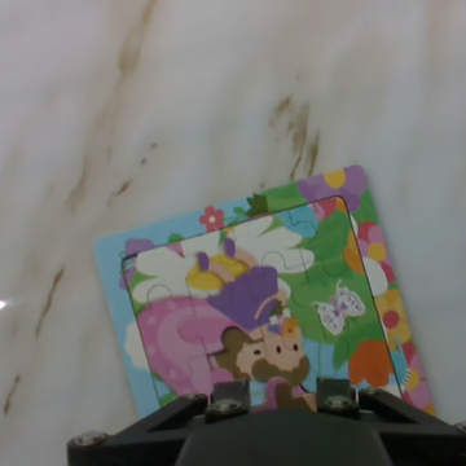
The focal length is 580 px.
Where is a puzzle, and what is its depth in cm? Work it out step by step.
Location: (253, 290)
Edge pixels: (126, 363), (396, 287)
Size in the image = √((396 − 126)² + (363 − 287)²) = 280 px
Real size ≈ 14.6 cm
Depth = focal length × real size ÷ size in the image = 580 × 14.6 ÷ 280 = 30.2 cm
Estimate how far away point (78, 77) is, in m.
0.314
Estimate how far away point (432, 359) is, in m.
0.307
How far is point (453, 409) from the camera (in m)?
0.307
